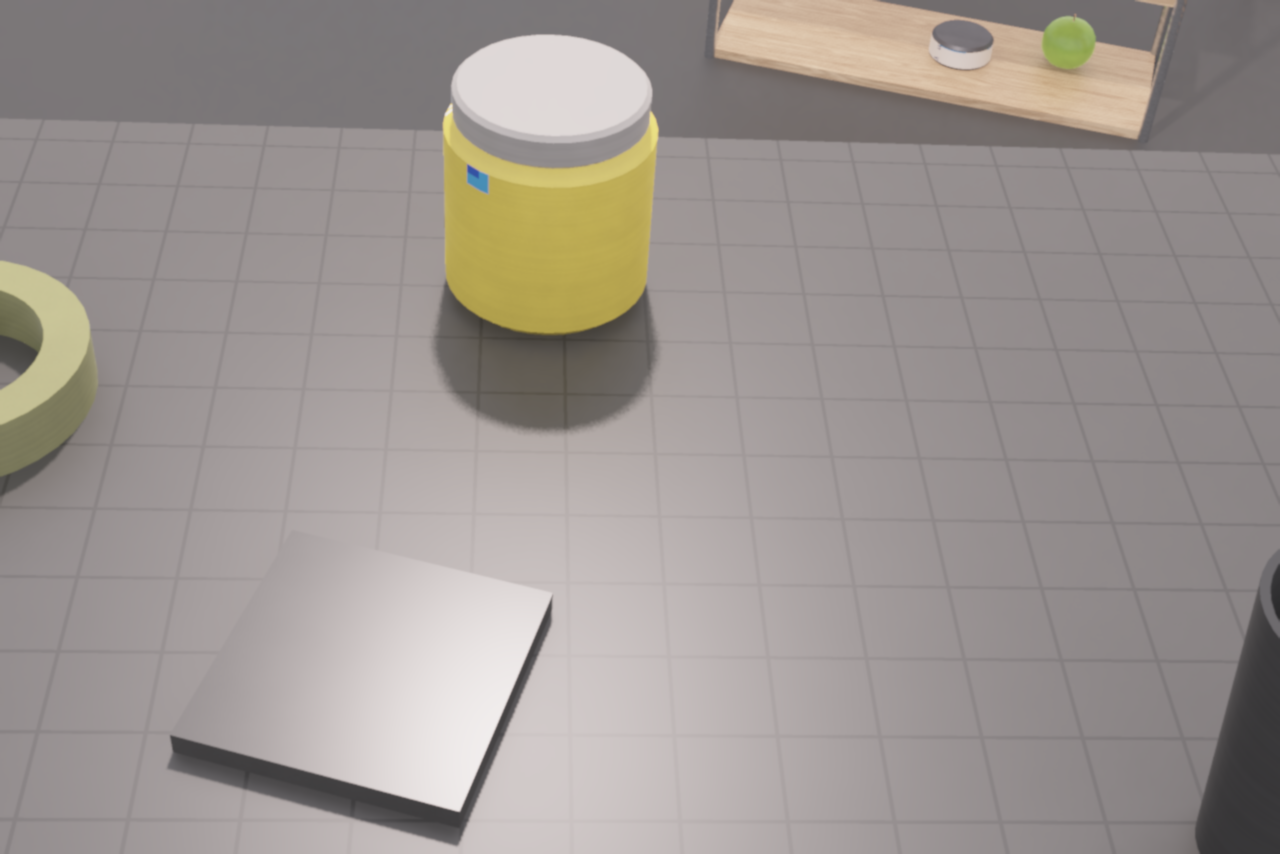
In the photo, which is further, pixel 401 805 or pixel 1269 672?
pixel 401 805

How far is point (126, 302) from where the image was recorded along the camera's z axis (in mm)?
771

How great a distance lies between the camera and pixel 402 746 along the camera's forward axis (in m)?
0.597

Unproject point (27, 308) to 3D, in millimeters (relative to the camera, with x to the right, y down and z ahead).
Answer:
(-241, -47, 731)

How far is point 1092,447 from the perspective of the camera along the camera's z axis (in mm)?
739

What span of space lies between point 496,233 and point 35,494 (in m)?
0.201

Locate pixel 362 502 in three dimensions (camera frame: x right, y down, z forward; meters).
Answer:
(-0.103, 0.028, 0.691)

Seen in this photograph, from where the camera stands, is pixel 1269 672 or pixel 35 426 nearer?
pixel 1269 672

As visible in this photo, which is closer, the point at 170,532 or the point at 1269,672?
the point at 1269,672

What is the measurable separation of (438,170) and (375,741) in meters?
0.340

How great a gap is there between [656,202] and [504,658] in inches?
11.44

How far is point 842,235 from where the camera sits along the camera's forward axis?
2.747 feet

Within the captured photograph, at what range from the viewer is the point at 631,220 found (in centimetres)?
74.6

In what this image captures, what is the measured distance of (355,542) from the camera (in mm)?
676

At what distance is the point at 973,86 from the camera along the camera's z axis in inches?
98.97

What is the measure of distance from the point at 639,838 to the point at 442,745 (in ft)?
0.230

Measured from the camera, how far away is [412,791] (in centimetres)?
58.4

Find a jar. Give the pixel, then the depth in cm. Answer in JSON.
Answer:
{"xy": [548, 183], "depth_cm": 71.5}
